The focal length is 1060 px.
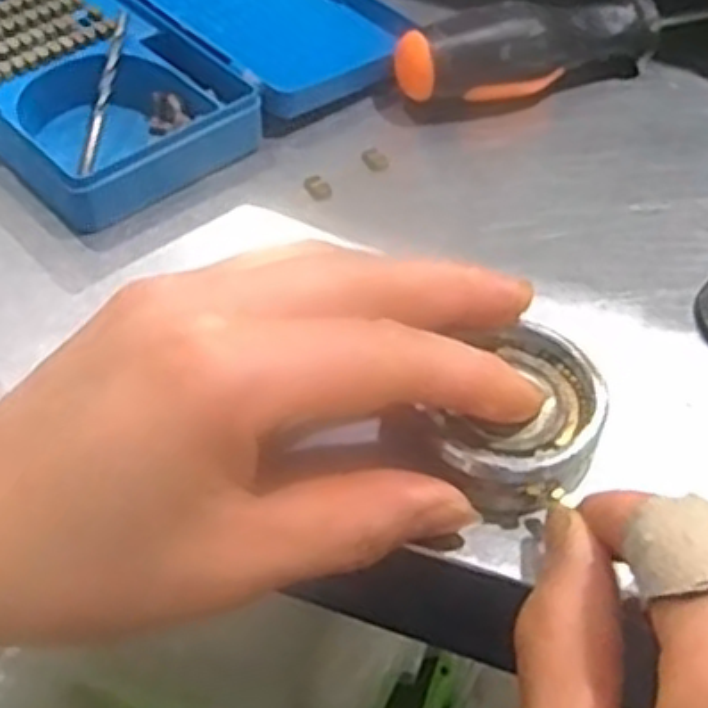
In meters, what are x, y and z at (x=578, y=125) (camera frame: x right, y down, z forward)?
(0.078, -0.079, 0.370)

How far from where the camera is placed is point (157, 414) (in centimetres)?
21.1

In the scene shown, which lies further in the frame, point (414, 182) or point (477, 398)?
point (414, 182)

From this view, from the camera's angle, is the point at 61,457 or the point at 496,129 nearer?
the point at 61,457

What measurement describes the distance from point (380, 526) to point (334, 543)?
1.1 cm

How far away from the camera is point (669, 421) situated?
28.1 cm

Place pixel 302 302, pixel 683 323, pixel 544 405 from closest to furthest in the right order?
pixel 302 302
pixel 544 405
pixel 683 323

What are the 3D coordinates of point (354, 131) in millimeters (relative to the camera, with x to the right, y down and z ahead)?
(0, -75, 359)

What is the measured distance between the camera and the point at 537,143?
14.26 inches

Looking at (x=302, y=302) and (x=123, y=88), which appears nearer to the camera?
(x=302, y=302)

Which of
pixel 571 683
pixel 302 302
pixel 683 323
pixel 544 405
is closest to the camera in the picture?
pixel 571 683

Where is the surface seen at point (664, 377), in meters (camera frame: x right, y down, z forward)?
(0.086, 0.006, 0.291)

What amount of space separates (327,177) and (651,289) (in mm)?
107

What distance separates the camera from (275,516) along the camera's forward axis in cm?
23.0

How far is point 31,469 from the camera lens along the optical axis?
215 millimetres

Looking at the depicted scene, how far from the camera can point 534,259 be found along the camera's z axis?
0.321 m

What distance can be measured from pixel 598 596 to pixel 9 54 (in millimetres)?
248

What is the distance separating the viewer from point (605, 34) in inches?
14.72

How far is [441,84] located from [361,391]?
0.164 metres

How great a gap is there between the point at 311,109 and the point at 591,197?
95 millimetres

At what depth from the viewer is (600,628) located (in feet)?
0.724

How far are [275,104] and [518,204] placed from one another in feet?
0.275
